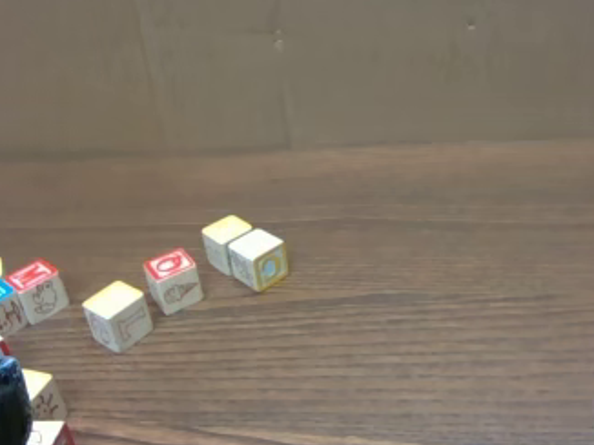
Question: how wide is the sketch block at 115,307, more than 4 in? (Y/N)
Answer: N

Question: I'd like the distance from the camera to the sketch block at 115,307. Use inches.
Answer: 15.0 in

